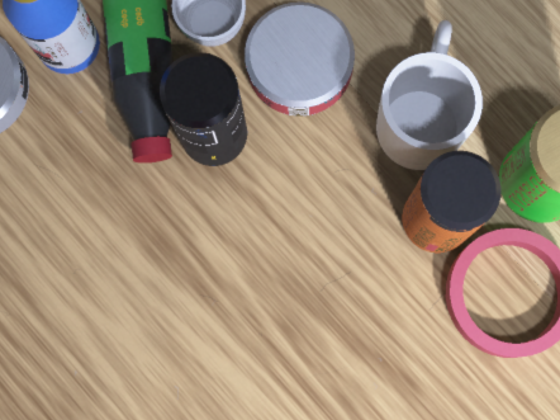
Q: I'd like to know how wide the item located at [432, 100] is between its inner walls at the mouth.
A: 6.2 centimetres.
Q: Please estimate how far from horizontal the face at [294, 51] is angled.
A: 0 deg.
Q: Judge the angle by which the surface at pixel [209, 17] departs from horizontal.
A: 0 deg.
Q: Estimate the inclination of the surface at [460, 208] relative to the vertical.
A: 90 deg.
